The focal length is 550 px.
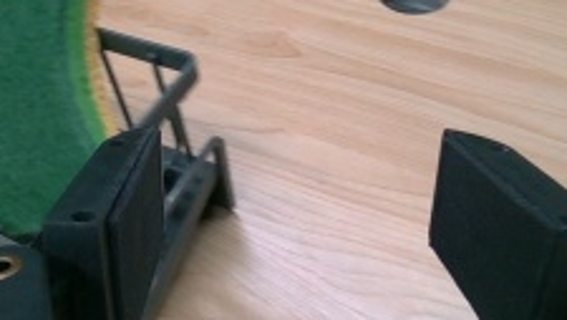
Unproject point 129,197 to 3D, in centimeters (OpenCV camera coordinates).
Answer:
(-2.2, 0.5, 7.9)

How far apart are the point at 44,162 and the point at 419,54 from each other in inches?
9.37

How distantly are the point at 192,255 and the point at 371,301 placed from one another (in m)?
0.086

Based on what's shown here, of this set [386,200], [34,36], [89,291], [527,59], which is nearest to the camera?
[89,291]

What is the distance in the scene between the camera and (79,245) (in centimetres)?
6.9

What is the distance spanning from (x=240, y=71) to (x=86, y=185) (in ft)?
0.888

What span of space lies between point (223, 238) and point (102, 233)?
0.664 feet

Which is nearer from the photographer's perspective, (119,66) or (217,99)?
(217,99)

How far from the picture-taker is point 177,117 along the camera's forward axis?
20.6cm

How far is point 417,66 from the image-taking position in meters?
0.335

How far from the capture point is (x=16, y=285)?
0.062 metres

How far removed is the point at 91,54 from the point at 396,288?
0.535ft

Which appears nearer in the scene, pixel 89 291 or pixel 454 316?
pixel 89 291

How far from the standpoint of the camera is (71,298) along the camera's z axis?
0.071m

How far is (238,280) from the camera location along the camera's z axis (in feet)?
0.838

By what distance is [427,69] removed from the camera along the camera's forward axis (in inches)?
13.15

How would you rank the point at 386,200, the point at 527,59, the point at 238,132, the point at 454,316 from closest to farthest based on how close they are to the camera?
the point at 454,316
the point at 386,200
the point at 238,132
the point at 527,59

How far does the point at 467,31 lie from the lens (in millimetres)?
353

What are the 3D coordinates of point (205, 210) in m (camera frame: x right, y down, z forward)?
(-0.040, 0.026, 0.280)

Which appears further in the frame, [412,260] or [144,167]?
[412,260]

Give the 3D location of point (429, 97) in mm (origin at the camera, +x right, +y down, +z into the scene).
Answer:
(83, -36, 319)

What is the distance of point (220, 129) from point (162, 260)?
0.340 ft

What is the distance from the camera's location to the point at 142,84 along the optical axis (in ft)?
1.118
